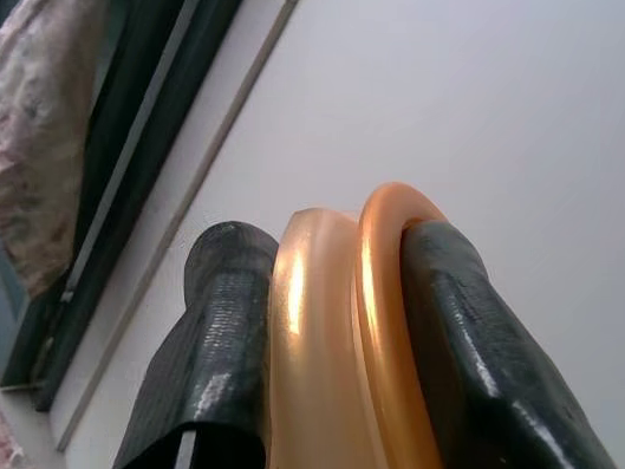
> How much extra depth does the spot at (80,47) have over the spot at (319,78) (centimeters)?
8.4
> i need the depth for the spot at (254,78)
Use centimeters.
57.4
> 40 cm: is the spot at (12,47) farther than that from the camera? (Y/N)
Y
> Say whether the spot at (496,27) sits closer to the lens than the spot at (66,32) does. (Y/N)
Y
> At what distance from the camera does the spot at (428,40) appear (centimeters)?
41.0
